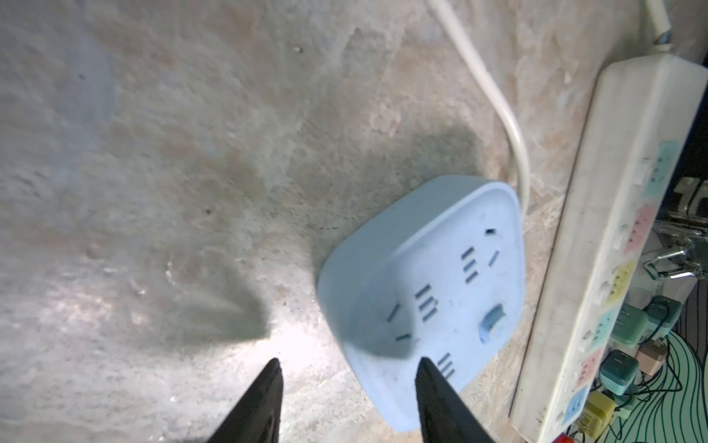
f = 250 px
Depth of pixel [415, 333] from the viewer, in millimetres? The depth is 98 millimeters.
Find the depth of pixel [513, 391]. Report lengths in millimetres. I'd say 239 millimeters.
Range to pixel [462, 229], in millimetres? It's 96 millimeters away.
How far from the camera would you say pixel [374, 269] is, in millimetres? The depth is 83 millimeters.
